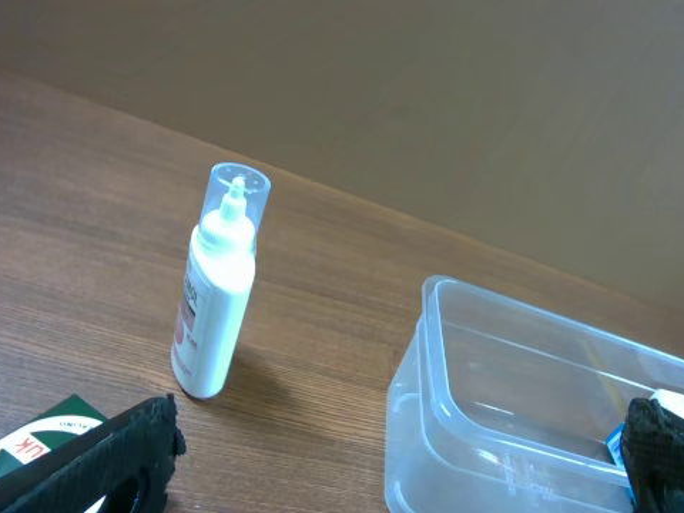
[request] Exercise: find the lateral displacement from the fingertips to the small white bottle seen at (220, 277).
[reply] Left: 9.3 cm.
[request] Is the gripper going to be short of the small white bottle seen at (220, 277) even after moving 10 cm in the direction it points? True or false?
[reply] True.
